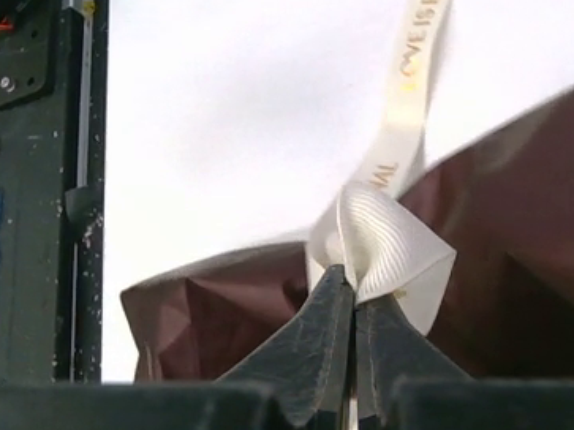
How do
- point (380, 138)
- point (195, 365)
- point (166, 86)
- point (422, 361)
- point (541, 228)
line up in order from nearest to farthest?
point (422, 361) → point (541, 228) → point (195, 365) → point (380, 138) → point (166, 86)

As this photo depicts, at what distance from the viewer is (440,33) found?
319 millimetres

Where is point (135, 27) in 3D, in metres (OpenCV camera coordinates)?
(-0.104, -0.130, 0.443)

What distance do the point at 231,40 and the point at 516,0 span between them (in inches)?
6.94

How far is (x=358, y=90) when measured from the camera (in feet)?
1.106

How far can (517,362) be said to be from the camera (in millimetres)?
201

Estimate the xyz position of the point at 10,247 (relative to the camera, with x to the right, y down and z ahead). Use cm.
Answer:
(-18.7, 2.2, 44.8)

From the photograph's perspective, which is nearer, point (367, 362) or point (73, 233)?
point (367, 362)

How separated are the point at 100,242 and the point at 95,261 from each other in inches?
0.50

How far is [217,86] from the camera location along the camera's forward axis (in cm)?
39.1

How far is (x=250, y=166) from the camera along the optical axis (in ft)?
1.188

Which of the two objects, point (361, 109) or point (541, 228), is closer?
point (541, 228)

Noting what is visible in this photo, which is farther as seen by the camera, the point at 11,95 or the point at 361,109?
the point at 11,95

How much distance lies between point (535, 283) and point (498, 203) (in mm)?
28

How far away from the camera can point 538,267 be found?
0.161 meters

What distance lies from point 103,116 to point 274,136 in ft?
0.480

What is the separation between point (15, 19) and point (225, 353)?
350 mm

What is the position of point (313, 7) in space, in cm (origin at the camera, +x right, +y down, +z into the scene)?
(1.6, -12.3, 36.7)

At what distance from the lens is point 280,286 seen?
0.813ft

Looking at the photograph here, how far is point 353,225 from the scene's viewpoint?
14.0 centimetres

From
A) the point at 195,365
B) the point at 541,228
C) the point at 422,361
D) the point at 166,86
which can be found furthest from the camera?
the point at 166,86

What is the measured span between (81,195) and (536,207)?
1.105ft

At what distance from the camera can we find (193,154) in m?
0.387
